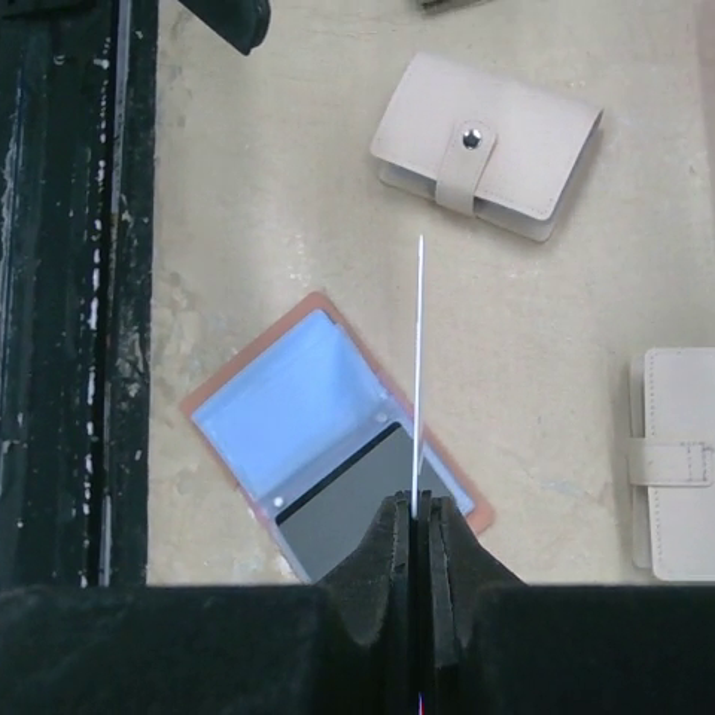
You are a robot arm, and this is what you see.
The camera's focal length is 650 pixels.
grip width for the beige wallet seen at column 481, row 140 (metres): 0.074
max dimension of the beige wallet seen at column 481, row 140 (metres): 0.104
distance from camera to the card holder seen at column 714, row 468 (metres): 0.289
